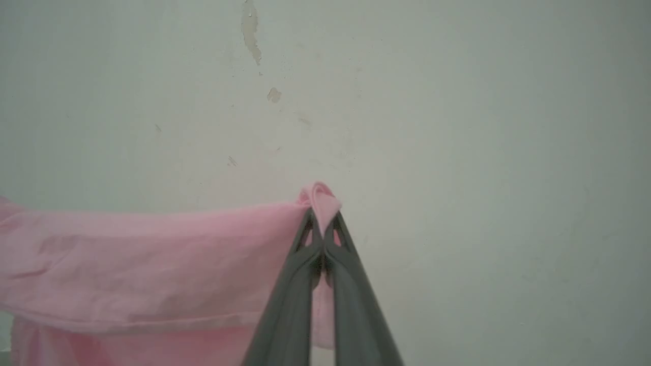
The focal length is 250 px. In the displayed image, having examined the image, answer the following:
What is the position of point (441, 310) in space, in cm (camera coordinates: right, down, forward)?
(13.3, 14.7, 27.9)

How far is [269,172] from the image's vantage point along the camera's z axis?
331 mm

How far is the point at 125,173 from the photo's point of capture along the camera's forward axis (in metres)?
0.378

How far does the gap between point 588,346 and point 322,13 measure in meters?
0.489

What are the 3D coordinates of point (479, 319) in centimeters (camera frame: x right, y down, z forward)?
(17.3, 15.5, 27.1)

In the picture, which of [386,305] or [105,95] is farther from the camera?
[105,95]

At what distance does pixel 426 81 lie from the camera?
0.919 feet

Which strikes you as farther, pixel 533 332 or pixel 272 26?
pixel 272 26

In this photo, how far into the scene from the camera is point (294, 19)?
0.315 meters

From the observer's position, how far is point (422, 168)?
28.2 centimetres

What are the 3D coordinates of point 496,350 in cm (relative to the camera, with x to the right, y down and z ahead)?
(19.5, 19.2, 27.2)

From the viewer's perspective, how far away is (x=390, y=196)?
0.290 metres

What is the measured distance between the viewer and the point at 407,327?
0.291 metres

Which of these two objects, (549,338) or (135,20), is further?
(135,20)

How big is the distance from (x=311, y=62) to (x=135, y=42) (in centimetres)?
28.5

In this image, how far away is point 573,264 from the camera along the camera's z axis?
0.251 m

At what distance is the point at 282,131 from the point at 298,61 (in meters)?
0.091

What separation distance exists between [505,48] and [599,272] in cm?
25.5

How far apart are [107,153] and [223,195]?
0.713 feet

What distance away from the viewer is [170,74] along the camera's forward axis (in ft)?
1.165

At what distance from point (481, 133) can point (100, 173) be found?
544 mm
